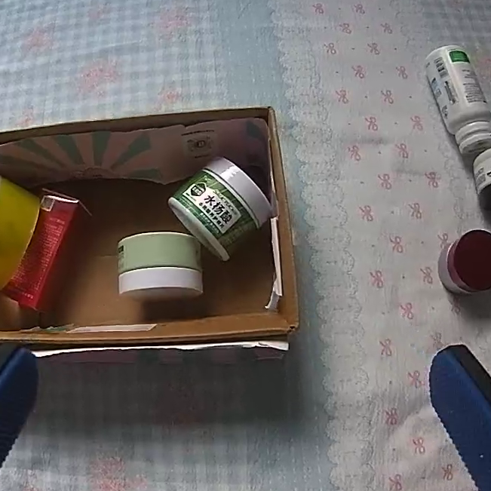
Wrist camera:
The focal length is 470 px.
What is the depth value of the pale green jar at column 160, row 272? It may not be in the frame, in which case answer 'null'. 339 millimetres
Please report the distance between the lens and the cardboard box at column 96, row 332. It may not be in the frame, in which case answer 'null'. 305 millimetres
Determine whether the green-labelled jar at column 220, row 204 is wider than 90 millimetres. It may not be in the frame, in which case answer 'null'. No
